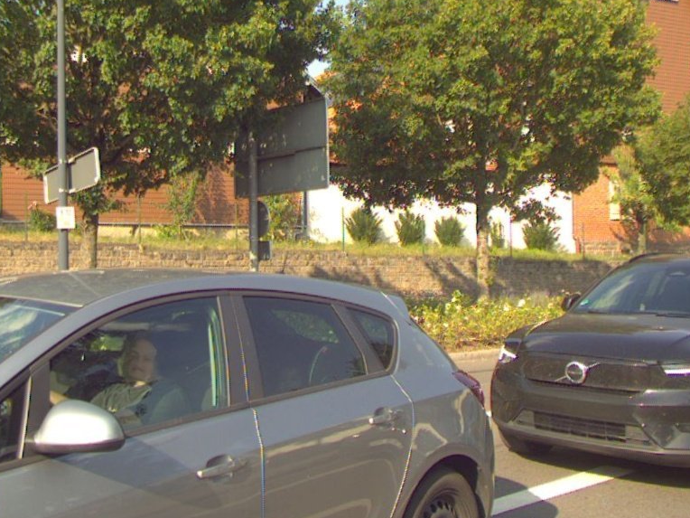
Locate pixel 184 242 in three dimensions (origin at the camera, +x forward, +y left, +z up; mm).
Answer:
(25509, 4632, 462)

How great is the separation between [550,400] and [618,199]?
3215 centimetres

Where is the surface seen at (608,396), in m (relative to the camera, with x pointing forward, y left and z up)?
(6.45, -1.73, -0.89)

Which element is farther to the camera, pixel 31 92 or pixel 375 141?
pixel 375 141

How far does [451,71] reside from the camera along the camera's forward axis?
60.6 feet

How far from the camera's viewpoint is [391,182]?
19.2m

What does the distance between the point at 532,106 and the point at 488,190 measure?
2.02 metres

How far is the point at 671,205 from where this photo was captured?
27609mm

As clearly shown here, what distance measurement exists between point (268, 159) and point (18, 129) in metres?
4.28

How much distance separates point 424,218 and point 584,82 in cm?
1393

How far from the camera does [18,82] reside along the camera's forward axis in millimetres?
14631

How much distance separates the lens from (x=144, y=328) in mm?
3311

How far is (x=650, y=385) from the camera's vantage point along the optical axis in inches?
252

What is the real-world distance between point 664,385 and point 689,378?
0.56ft

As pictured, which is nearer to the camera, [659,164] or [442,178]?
[442,178]

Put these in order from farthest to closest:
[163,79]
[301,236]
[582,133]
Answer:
[301,236] → [582,133] → [163,79]

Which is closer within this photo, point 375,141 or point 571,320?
point 571,320

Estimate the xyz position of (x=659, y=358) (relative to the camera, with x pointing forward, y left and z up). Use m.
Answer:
(6.25, -1.98, -0.62)

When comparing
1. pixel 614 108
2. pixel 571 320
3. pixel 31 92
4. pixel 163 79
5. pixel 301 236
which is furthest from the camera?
pixel 301 236

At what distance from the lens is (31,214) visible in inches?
973

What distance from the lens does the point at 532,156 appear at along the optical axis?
18.9 m

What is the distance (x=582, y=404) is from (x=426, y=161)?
12.5 meters

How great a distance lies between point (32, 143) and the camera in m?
15.5
